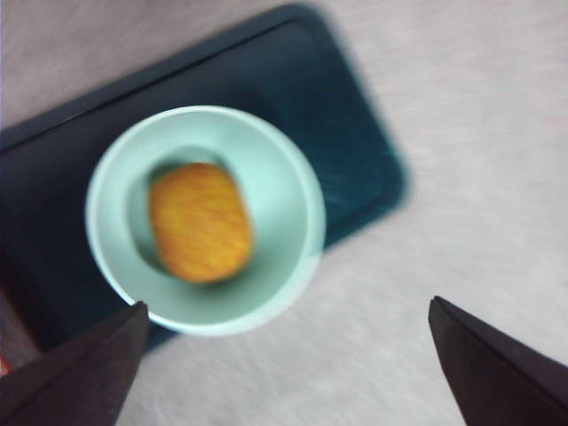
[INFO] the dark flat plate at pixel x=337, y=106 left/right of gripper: right
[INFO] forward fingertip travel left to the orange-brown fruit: 10 centimeters
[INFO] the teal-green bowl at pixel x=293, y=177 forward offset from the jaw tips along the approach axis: 12 centimeters
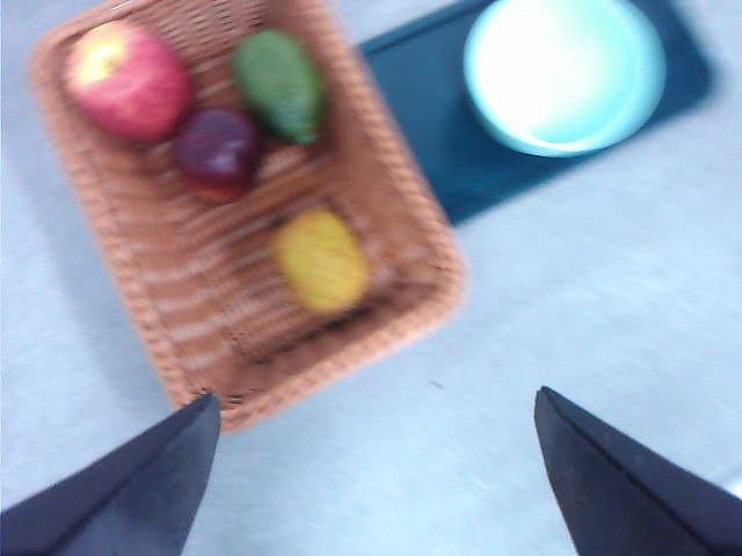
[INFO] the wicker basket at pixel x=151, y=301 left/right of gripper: left
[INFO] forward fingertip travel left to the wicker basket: 20 centimeters
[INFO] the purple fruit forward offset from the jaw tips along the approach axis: 24 centimeters
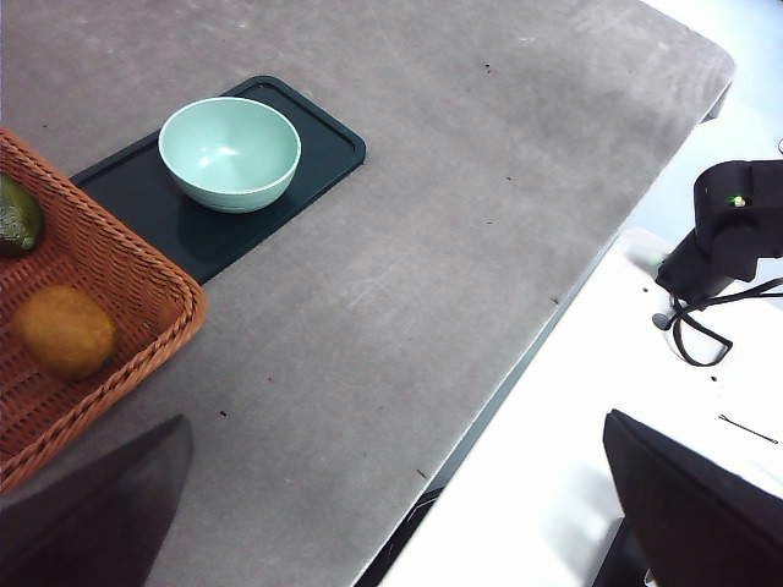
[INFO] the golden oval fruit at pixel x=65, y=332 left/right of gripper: left
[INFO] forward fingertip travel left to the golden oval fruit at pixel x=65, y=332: 24 centimeters
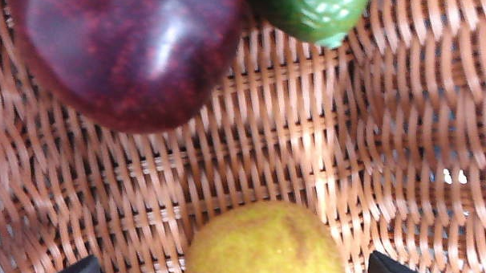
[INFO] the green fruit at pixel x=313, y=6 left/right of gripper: right
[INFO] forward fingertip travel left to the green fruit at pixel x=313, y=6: 1 centimeter
